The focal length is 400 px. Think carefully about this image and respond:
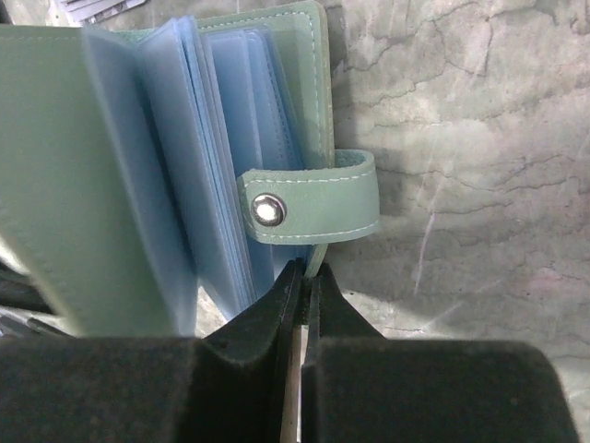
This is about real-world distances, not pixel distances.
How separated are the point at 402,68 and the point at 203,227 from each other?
0.07 meters

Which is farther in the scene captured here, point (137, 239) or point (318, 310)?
point (137, 239)

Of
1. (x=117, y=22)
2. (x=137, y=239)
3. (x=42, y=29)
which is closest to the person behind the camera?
(x=42, y=29)

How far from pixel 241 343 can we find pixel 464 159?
0.07 meters

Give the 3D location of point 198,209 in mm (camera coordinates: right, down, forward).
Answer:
(-28, -4, 119)

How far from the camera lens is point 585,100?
81mm

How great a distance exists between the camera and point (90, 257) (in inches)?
4.14

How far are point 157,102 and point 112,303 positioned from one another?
2.19 inches

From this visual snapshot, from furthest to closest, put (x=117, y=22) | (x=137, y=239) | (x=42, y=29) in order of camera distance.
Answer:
1. (x=117, y=22)
2. (x=137, y=239)
3. (x=42, y=29)

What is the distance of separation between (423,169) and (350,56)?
0.122 feet

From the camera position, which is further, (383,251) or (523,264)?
(383,251)

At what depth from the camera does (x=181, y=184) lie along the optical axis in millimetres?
121

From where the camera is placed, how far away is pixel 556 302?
10.4 cm

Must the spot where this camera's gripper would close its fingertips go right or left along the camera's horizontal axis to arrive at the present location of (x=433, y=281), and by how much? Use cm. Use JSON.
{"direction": "right", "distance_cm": 3.9}

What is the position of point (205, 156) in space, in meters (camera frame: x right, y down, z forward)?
(-0.024, -0.017, 0.109)

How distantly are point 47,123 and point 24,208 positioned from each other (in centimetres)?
2.0

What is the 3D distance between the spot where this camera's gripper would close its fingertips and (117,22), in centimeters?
12.0

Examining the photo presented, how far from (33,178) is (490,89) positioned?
4.25 inches

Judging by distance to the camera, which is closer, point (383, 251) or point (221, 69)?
point (221, 69)

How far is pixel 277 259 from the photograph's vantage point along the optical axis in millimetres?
126

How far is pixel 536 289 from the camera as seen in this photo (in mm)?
106

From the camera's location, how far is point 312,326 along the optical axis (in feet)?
0.28

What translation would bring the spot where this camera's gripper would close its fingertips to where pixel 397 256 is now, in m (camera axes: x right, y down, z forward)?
(0.028, -0.007, -0.020)

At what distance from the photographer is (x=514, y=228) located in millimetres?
103

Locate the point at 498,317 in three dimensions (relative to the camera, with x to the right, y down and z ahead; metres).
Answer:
(0.062, 0.029, 0.117)

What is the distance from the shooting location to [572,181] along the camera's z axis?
0.294 feet
